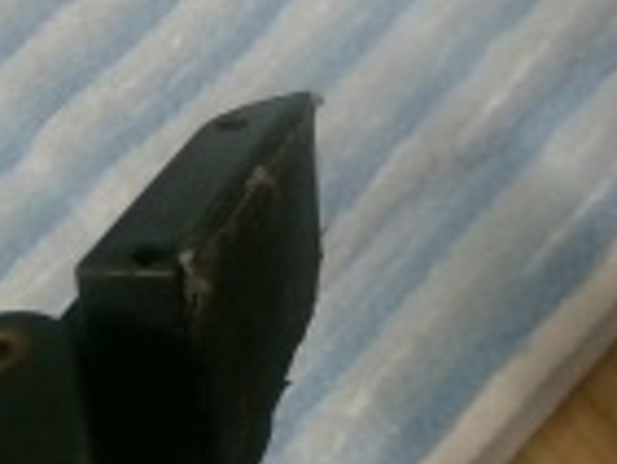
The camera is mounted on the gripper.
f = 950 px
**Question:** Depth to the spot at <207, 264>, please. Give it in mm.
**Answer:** 76 mm

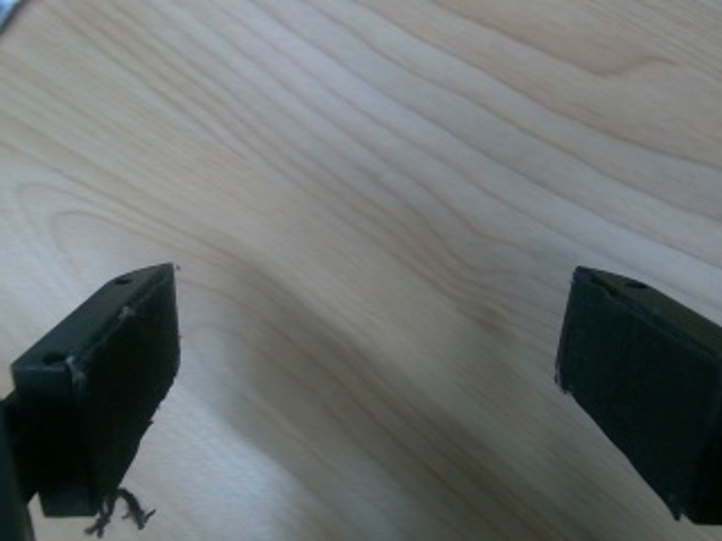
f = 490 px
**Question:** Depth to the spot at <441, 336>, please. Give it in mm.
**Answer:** 125 mm

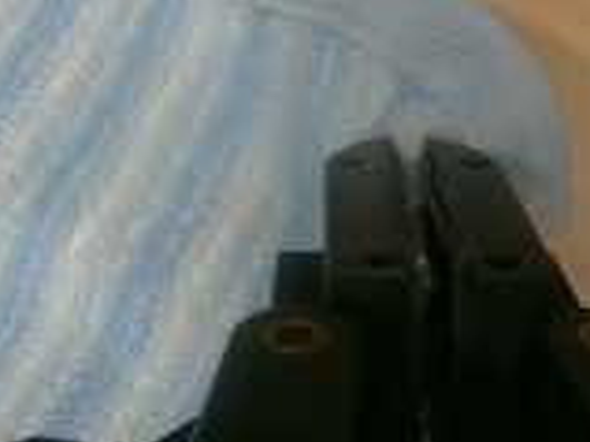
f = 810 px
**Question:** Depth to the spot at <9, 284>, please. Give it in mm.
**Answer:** 136 mm

